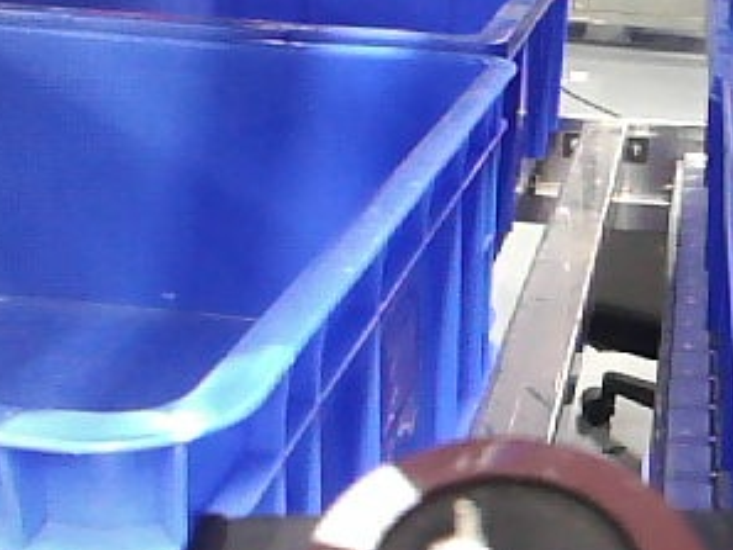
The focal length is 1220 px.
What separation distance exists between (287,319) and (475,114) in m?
0.223

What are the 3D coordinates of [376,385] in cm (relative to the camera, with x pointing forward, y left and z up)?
(37.8, -0.3, -3.4)

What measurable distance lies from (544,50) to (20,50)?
1.234ft

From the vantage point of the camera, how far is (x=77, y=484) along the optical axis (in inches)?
9.62

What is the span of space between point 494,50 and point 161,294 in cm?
23.0

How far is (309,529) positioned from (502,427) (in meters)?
0.431

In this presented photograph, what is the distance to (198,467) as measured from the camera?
251mm

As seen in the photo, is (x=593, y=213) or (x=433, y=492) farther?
(x=593, y=213)

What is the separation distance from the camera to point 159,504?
0.809 ft

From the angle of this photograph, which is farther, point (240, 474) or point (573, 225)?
point (573, 225)

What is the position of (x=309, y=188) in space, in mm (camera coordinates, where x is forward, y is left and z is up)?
(646, 29, 45)

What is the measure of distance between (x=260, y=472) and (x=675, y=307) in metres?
0.501

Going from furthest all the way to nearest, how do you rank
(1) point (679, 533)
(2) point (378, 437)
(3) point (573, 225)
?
(3) point (573, 225) > (2) point (378, 437) > (1) point (679, 533)

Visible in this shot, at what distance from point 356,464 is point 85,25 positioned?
35.4 cm

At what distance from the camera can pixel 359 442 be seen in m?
0.375

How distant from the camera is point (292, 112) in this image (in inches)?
24.90

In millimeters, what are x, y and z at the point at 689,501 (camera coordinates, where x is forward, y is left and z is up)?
(508, -137, -96)

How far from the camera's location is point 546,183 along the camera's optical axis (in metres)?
0.984

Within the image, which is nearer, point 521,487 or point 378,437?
point 521,487

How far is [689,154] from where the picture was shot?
1.043 m

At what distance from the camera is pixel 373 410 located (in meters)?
0.382

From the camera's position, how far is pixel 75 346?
0.651 m

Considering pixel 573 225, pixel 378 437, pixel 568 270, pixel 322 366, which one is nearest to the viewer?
pixel 322 366
